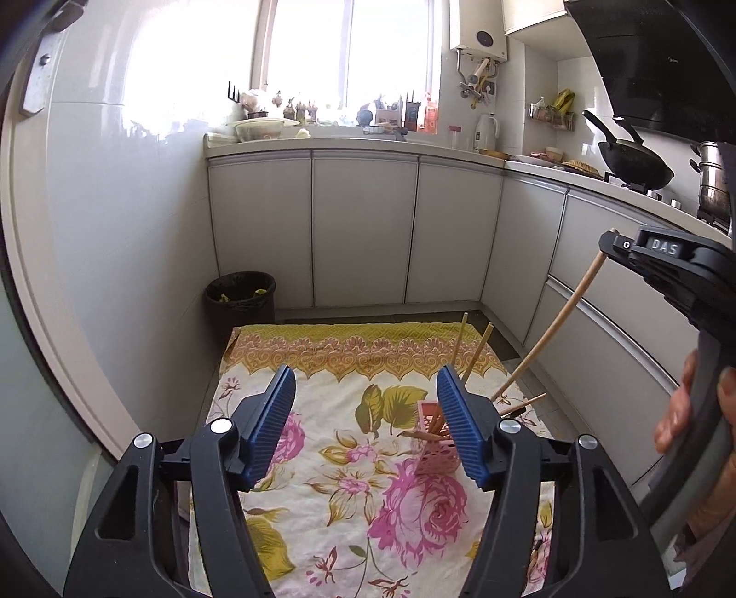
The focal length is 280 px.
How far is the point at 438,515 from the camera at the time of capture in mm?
307

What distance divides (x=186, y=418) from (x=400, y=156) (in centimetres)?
114.4

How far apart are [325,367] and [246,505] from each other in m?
0.321

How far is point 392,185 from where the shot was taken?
40.10 inches

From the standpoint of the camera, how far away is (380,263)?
117.4 cm

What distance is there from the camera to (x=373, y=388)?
0.531 m

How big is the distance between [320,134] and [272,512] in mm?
1604

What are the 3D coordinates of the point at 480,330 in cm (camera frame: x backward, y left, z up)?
(-126.6, -53.3, -14.3)

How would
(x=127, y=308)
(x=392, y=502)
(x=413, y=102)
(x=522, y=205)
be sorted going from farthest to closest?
1. (x=413, y=102)
2. (x=522, y=205)
3. (x=127, y=308)
4. (x=392, y=502)

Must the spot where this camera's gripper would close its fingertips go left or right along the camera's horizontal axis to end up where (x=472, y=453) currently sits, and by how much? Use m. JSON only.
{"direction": "right", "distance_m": 0.034}

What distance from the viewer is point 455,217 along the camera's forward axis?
3.689 ft

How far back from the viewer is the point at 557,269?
825 millimetres

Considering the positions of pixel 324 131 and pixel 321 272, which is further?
pixel 324 131

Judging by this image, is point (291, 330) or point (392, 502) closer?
point (392, 502)

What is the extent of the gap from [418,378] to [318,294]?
2.394 feet

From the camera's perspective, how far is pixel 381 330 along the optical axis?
2.245ft

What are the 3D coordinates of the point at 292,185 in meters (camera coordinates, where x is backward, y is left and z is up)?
(-0.954, 0.277, 0.421)

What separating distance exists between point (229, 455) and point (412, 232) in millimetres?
1132

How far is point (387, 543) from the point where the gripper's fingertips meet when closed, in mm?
318

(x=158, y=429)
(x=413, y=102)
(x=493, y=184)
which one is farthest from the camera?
(x=413, y=102)

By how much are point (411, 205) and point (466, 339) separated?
0.621 meters

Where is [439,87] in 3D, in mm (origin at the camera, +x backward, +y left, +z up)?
(-1278, -415, 1251)

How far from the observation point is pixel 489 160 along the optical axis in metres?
1.001

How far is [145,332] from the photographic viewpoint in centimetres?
50.7

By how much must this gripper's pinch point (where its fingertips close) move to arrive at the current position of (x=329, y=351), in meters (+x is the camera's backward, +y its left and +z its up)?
(-0.474, 0.084, -0.074)

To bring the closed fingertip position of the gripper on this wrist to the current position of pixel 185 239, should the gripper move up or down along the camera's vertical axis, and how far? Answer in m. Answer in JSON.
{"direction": "up", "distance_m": 0.226}
